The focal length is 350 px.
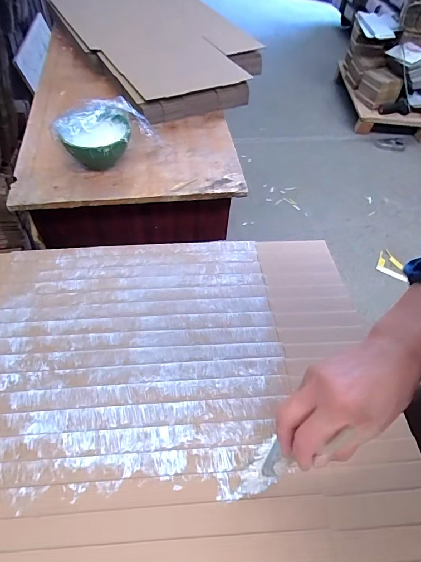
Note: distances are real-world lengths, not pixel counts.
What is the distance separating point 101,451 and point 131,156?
570 millimetres

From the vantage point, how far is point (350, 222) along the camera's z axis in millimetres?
1747

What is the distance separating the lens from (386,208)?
6.021ft

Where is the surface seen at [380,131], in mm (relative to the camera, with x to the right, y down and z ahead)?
(1140, -1005, 2341)

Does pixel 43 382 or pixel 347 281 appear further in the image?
pixel 347 281

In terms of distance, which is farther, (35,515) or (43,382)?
(43,382)

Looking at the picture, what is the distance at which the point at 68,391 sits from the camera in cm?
42.3

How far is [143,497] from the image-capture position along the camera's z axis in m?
0.358

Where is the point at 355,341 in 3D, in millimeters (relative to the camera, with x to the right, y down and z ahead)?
(205, 86, 495)

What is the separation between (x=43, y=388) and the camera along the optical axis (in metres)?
0.426

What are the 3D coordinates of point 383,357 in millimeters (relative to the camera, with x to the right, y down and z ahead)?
(147, 65, 296)

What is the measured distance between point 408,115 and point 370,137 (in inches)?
12.73

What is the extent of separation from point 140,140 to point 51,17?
4.835 ft

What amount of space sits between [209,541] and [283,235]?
1.494 m

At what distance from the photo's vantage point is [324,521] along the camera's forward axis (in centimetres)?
35.7

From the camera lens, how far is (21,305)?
1.671 ft

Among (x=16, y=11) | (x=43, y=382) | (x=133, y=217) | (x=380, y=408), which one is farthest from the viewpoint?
(x=16, y=11)

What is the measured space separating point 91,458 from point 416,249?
69.32 inches

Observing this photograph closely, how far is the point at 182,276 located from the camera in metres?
0.563

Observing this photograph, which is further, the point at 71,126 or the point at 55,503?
the point at 71,126

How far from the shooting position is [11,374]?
0.436 metres

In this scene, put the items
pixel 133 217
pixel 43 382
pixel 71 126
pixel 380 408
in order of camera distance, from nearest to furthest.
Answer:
pixel 380 408 → pixel 43 382 → pixel 71 126 → pixel 133 217

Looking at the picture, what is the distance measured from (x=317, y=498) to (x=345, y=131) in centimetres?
237.2
